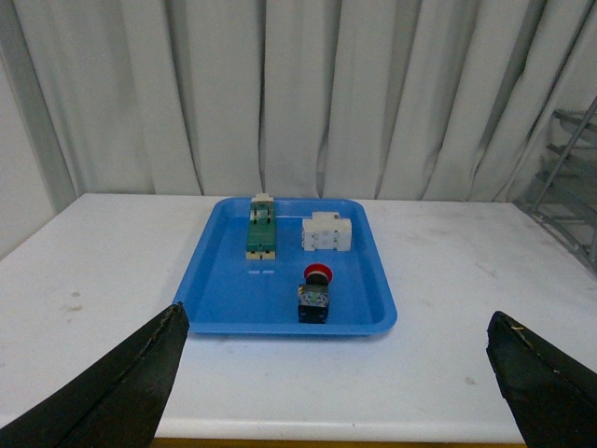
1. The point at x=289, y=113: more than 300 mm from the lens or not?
yes
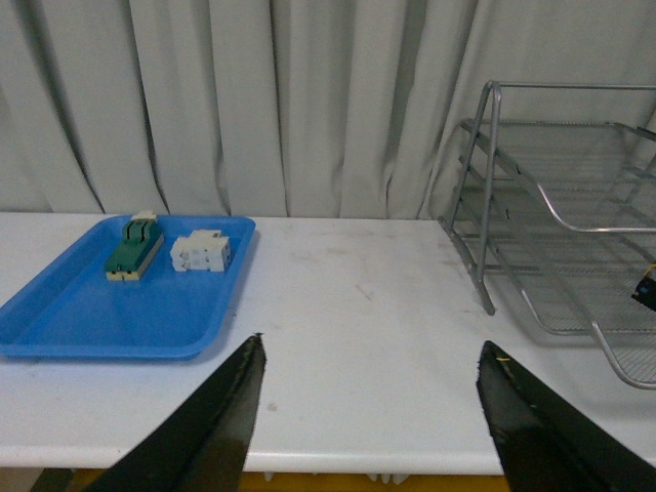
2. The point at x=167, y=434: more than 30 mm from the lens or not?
yes
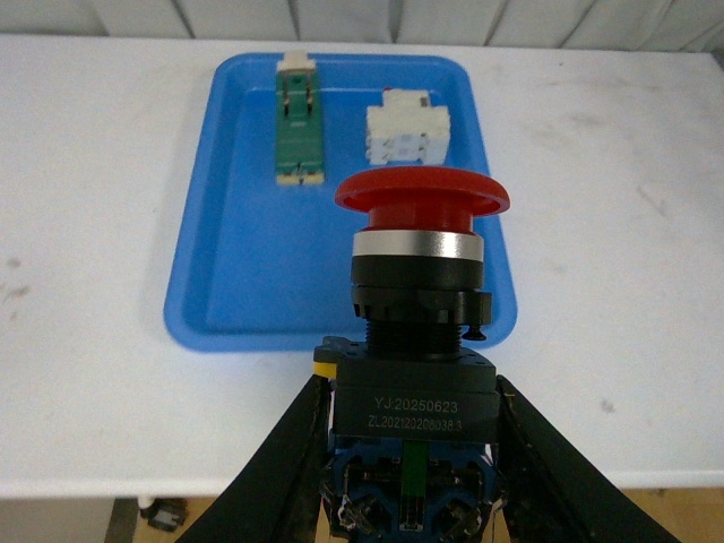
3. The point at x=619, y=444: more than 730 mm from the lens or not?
no
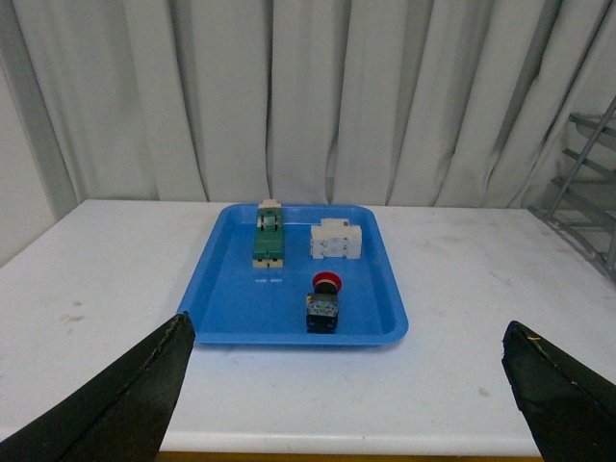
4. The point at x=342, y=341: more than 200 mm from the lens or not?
yes
